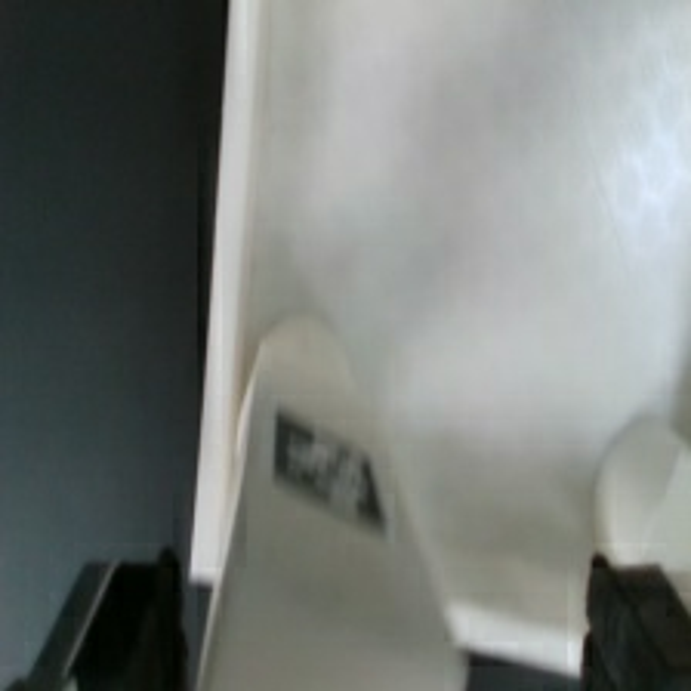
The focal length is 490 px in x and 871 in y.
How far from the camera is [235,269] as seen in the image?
0.488ft

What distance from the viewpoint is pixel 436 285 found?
0.504 feet

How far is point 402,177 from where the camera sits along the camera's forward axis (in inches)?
5.83

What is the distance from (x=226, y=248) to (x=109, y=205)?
0.116 feet

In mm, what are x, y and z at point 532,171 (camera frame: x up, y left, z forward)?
(29, -56, 150)

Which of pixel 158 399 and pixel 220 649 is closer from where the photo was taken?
pixel 220 649

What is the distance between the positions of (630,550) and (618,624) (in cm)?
10.6

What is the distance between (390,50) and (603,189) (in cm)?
7.1

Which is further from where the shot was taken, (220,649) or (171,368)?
(171,368)

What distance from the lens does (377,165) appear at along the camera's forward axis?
147 millimetres

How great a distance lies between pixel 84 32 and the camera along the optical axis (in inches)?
5.48

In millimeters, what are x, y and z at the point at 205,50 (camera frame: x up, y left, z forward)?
(47, 42, 142)

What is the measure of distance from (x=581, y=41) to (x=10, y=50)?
0.544 feet

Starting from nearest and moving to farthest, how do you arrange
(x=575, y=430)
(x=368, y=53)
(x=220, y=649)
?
(x=220, y=649) → (x=368, y=53) → (x=575, y=430)

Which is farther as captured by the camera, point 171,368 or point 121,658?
point 171,368

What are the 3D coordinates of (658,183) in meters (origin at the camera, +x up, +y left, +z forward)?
(0.028, -0.096, 0.153)

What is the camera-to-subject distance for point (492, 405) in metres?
0.160

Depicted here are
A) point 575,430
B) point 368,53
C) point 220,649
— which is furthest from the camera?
point 575,430

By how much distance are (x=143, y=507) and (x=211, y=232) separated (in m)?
0.057

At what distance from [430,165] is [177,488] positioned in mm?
100

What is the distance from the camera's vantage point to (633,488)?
165mm

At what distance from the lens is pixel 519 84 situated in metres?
0.146

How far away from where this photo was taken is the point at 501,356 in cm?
15.8
